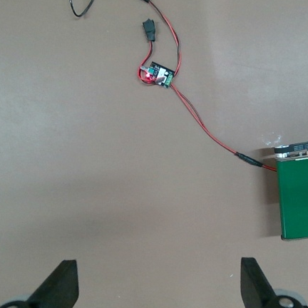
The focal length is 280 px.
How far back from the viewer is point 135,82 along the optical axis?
551 mm

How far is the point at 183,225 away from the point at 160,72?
1.026 ft

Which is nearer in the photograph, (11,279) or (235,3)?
(235,3)

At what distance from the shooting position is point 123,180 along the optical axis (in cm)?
57.7

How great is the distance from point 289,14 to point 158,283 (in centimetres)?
60.8

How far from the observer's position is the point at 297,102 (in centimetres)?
52.5

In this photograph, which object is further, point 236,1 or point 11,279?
point 11,279

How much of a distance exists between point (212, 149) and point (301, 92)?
0.681 ft

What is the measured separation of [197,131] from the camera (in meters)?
0.550

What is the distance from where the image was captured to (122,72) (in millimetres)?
551

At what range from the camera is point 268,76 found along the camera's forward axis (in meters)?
0.525

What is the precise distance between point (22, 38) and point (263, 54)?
1.529 ft

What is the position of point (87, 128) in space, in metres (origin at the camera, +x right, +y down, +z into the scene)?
(-0.133, -0.052, 0.571)

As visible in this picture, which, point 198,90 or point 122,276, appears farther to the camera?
point 122,276

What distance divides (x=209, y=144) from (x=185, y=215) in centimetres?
15.5

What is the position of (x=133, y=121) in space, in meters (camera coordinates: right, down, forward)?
(-0.041, -0.064, 0.560)

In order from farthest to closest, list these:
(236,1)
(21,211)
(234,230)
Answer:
1. (21,211)
2. (234,230)
3. (236,1)

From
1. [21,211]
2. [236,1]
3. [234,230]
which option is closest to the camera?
[236,1]

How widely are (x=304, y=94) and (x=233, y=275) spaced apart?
405 millimetres

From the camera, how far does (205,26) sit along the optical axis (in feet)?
1.723

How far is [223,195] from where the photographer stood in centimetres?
56.1

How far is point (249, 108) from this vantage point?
53.5 cm

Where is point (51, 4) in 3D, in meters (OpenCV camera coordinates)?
(-0.193, -0.284, 0.547)
